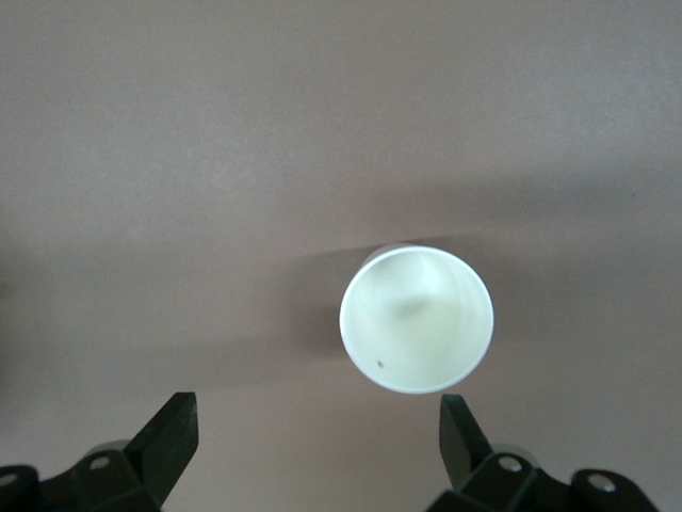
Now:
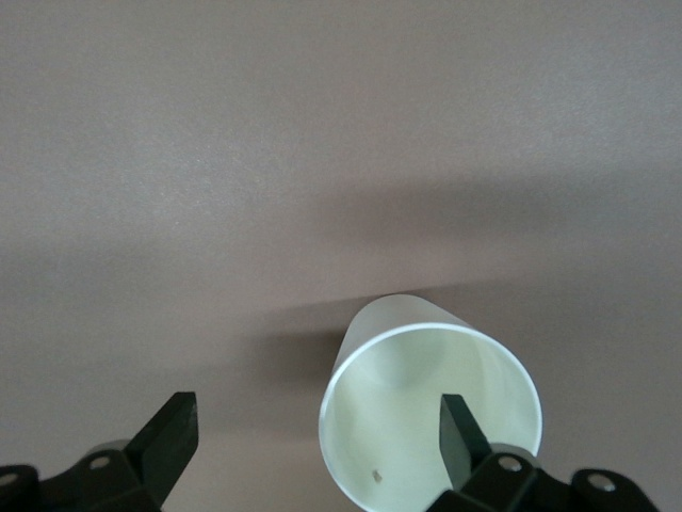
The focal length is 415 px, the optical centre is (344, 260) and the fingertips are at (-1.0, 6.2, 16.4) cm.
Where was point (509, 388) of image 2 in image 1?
[474, 303]
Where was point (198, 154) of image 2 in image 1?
[246, 137]
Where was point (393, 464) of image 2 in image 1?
[393, 359]
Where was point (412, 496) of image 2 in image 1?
[404, 377]
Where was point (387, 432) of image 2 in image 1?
[388, 344]
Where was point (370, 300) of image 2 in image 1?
[378, 247]
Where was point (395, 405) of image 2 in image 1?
[394, 329]
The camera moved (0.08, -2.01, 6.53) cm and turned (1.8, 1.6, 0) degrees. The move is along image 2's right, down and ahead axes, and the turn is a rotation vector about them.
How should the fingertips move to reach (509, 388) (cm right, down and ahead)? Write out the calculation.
Match in image 1: (474, 303)
Lens distortion: small
Without the rotation = (474, 303) rotated by (-1.8, -1.6, 0) degrees = (462, 316)
Disparity in y = 316 - 388 = -72 px
Pixels from centre = 316 - 260 = 56 px
Depth = (focal length · move down - pixels from centre · move ahead) / disparity = (415 · (-2.01) - 56 · 6.53) / (-72) = (-834.15 - 365.68) / (-72) = -1199.83 / (-72) = 16.7 cm
Right of the camera = (x - centre x) · depth / focal length = (509 - 344) · 16.7 / 415 = 6.6 cm
Down from the camera = (y - centre y) · depth / focal length = (388 - 260) · 16.7 / 415 = 5.2 cm
Offset = (right, down, depth) - fingertips = (6.6, 5.2, 16.7) - (-1.0, 6.2, 16.4) = (7.6, -1.0, 0.3) cm
Between the fingers? no
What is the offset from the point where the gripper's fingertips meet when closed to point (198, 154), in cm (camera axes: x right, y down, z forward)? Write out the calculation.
Match in image 1: (246, 137)
Lens distortion: small
Without the rotation = (246, 137) rotated by (-1.8, -1.6, 0) degrees = (235, 150)
Disparity in x = 235 - 198 = 37 px
Pixels from centre = 235 - 344 = -109 px
Depth = (focal length · move right - pixels from centre · move ahead) / disparity = (415 · 0.08 - (-109) · 6.53) / 37 = (33.2 - (-711.77)) / 37 = 744.97 / 37 = 20.1 cm
Right of the camera = (x - centre x) · depth / focal length = (198 - 344) · 20.1 / 415 = -7.1 cm
Down from the camera = (y - centre y) · depth / focal length = (154 - 260) · 20.1 / 415 = -5.1 cm
Offset = (right, down, depth) - fingertips = (-7.1, -5.1, 20.1) - (-1.0, 6.2, 16.4) = (-6.1, -11.3, 3.7) cm
Between the fingers? no
